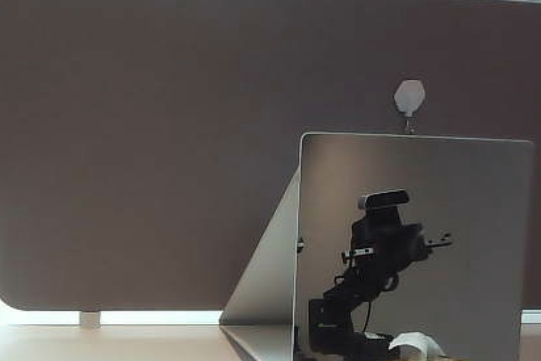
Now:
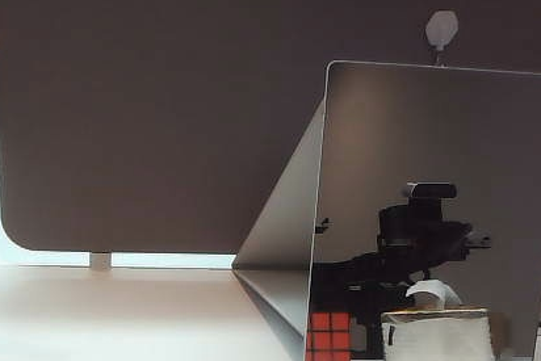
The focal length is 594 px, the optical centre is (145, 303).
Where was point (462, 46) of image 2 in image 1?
[431, 114]
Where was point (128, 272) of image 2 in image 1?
[117, 329]
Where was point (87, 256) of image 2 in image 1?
[77, 315]
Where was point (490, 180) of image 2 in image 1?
[461, 240]
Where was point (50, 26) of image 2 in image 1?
[39, 101]
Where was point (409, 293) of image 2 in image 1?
[392, 346]
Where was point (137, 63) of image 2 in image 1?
[122, 133]
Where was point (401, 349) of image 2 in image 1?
out of view
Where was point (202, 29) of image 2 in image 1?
[183, 101]
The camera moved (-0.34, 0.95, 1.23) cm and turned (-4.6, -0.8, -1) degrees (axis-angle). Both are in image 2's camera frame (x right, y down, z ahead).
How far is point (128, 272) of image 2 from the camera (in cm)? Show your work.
In image 1: (117, 329)
Lens distortion: small
Without the rotation = (117, 329) rotated by (4.6, 0.8, 1) degrees = (125, 281)
Disparity in y = 281 - 272 = 9 px, too small to triangulate
Depth ≈ 63.8 cm
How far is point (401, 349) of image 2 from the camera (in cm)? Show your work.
In image 1: out of view, so can't triangulate
Depth ≈ 47.3 cm
